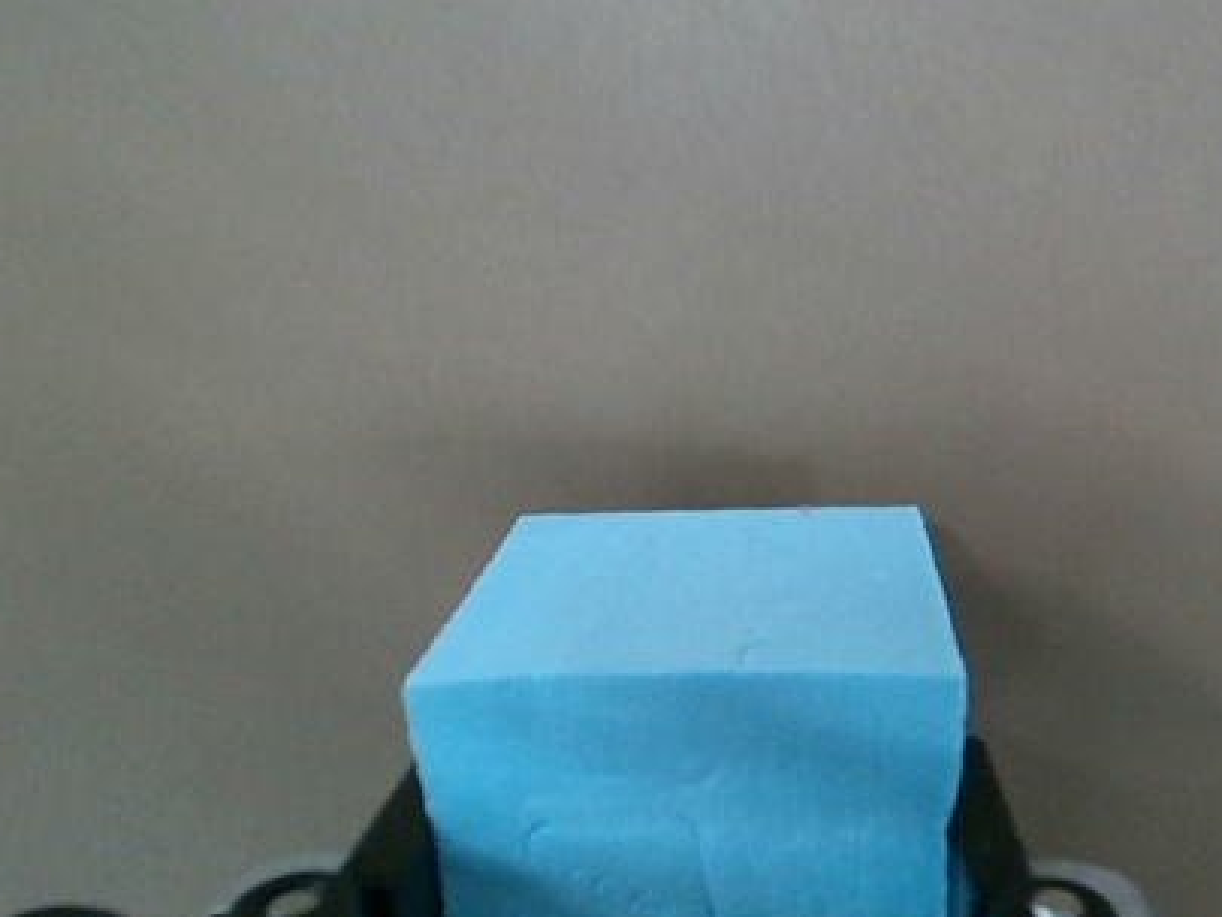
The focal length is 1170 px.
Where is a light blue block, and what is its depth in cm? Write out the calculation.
Pixel: (689, 719)
Opposite edges: (423, 782), (957, 782)
Size in the image = 957 - 423 = 534 px
Physical size ≈ 6.0 cm
Depth = focal length · physical size / size in the image = 1170 · 6.0 / 534 = 13.1 cm
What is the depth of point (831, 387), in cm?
19.8
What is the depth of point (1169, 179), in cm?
19.0
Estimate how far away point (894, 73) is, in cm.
18.9
